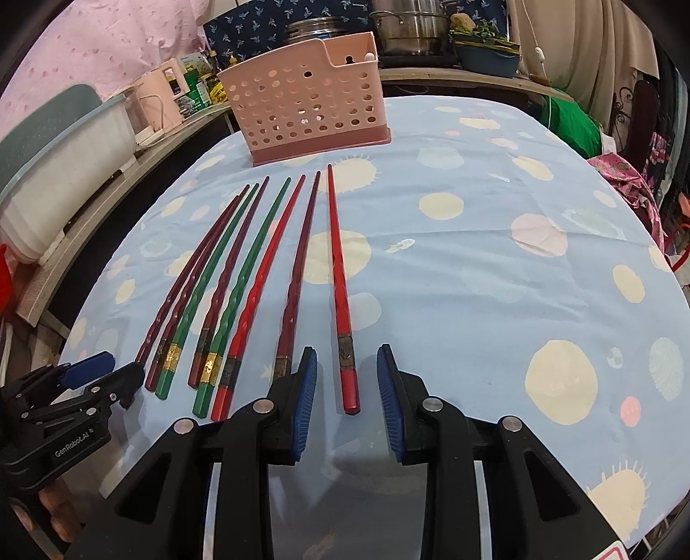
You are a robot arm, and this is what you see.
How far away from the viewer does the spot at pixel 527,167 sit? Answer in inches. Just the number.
8.2
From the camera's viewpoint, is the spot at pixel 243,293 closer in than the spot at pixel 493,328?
No.
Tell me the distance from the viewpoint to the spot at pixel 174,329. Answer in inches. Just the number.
6.7
